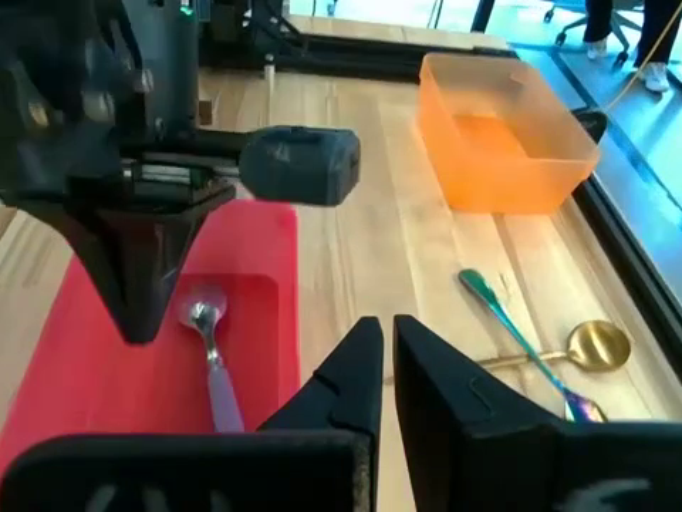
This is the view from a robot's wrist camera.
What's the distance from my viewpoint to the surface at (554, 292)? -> Approx. 37.2 centimetres.
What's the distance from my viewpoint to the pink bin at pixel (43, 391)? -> Approx. 22.8 centimetres.
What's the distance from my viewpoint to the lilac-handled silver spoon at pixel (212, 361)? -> Approx. 28.8 centimetres.
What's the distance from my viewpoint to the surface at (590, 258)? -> Approx. 40.4 centimetres.
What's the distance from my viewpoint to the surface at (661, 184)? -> Approx. 209.5 centimetres.
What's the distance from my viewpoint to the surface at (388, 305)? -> Approx. 34.4 centimetres.
